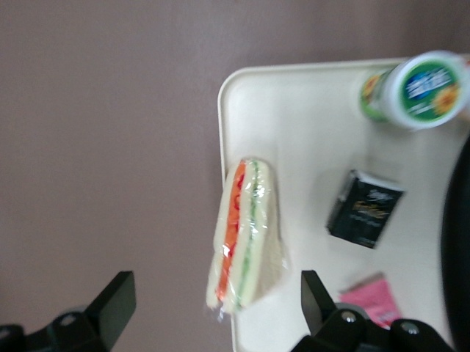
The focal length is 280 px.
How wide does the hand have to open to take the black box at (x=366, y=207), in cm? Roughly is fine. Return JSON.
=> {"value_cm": 5}
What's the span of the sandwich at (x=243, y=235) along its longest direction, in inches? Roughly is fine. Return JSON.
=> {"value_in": 6}
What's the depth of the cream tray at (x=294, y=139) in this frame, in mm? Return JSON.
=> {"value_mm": 307}
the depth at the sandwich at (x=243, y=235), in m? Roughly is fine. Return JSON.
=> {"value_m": 0.29}
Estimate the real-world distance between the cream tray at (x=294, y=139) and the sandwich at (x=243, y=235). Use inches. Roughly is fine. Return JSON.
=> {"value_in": 5}
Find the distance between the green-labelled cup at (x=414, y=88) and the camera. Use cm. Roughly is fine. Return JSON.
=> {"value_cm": 21}
